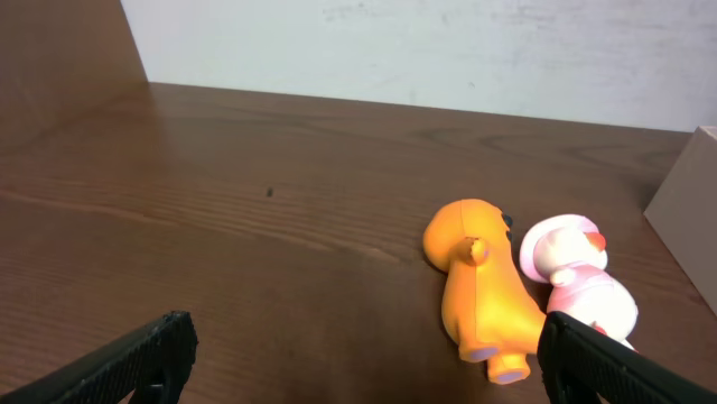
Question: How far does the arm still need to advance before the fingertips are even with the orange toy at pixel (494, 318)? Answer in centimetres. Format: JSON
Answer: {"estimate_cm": 9.9}

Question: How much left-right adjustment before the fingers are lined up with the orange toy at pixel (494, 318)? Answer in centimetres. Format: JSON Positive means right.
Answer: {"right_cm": 8.2}

